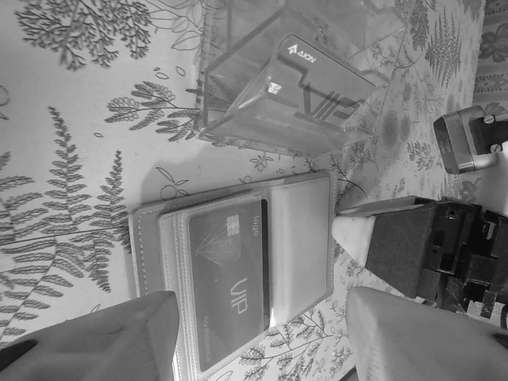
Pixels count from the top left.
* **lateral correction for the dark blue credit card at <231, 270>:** 0.6 inches left
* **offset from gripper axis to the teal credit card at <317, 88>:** 1.2 inches right; 1.9 inches up
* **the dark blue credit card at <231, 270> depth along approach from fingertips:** 2.4 inches
